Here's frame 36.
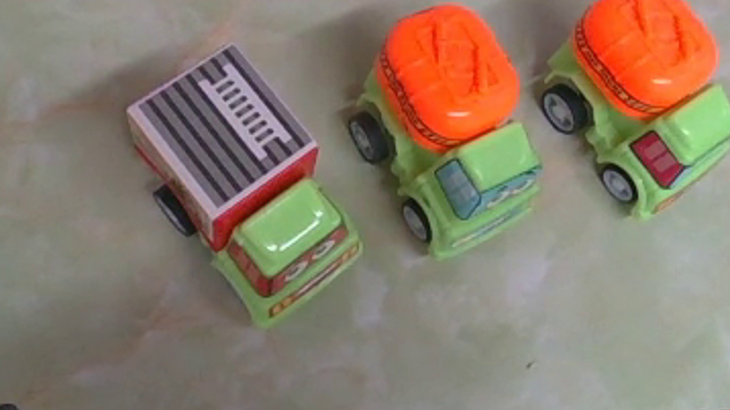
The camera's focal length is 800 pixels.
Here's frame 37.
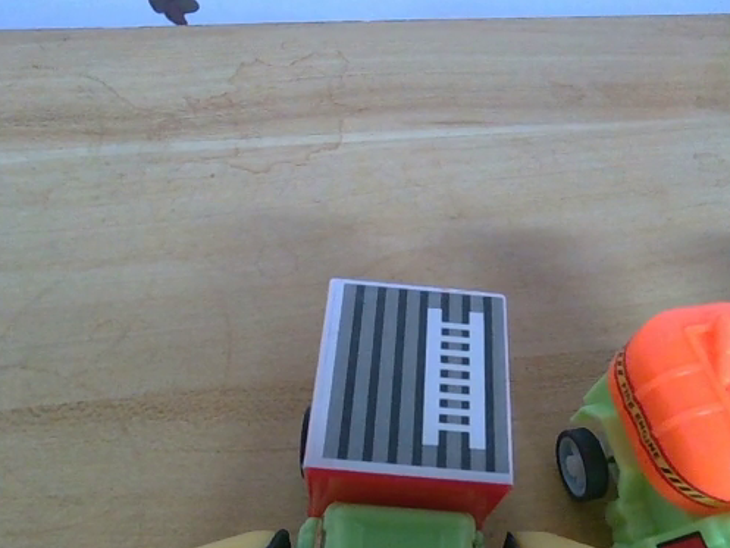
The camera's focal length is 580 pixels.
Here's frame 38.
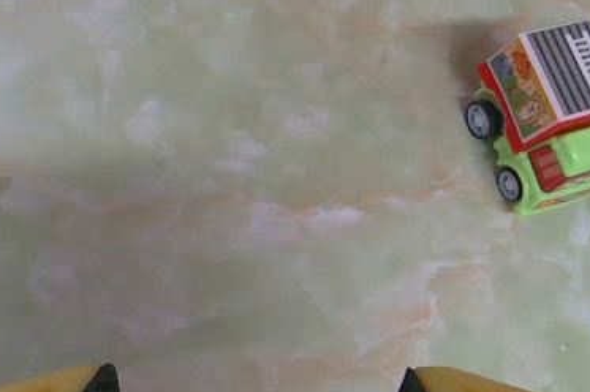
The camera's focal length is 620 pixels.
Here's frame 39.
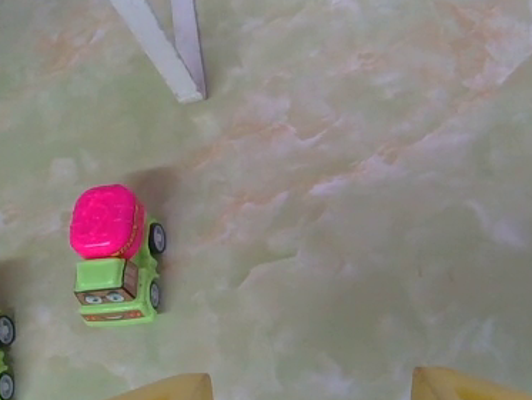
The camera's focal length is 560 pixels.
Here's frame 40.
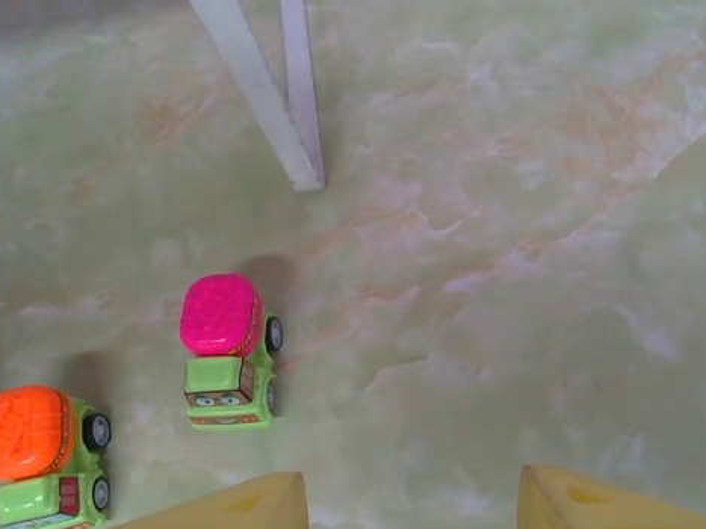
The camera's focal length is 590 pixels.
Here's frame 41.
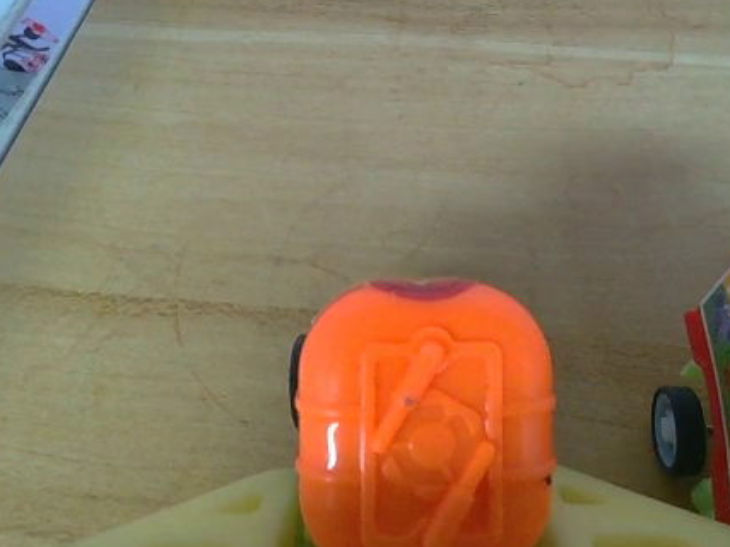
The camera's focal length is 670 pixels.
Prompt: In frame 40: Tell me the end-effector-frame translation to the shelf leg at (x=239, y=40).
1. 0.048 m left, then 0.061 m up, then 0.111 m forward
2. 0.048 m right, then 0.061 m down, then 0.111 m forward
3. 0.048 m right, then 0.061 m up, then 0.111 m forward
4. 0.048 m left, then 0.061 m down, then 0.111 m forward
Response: 1

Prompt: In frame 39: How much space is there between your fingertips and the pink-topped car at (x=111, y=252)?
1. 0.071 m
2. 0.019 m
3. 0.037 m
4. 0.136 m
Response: 4

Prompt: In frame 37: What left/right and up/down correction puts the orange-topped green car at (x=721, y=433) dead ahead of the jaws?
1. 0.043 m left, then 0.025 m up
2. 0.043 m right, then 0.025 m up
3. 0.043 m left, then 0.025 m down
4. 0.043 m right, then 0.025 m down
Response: 2

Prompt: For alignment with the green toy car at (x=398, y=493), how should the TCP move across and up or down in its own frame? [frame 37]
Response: 0.000 m right, then 0.019 m up

